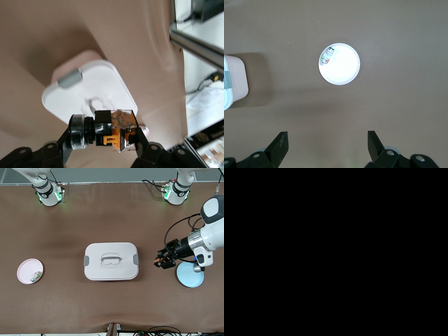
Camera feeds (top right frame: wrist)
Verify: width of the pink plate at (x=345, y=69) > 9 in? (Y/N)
N.

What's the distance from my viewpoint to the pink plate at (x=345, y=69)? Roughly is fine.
62 cm.

